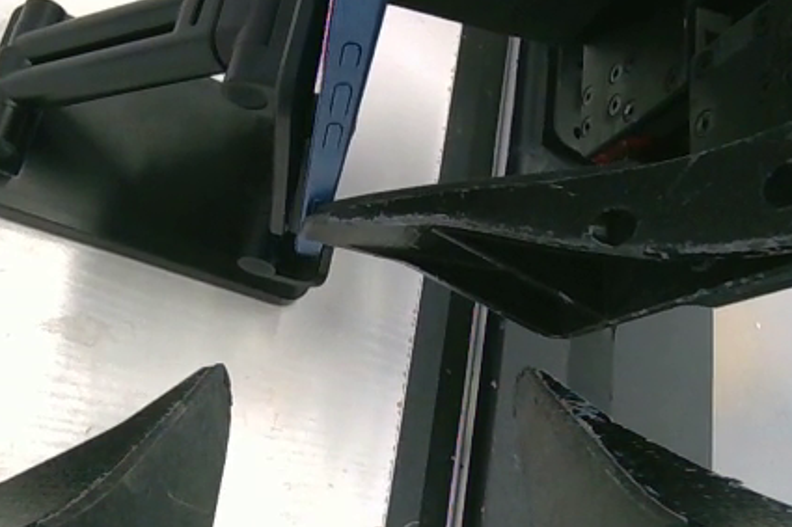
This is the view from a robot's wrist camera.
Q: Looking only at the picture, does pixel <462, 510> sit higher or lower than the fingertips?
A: lower
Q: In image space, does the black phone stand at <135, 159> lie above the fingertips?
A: yes
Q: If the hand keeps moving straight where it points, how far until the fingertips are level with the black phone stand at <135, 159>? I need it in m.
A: ~0.103 meters
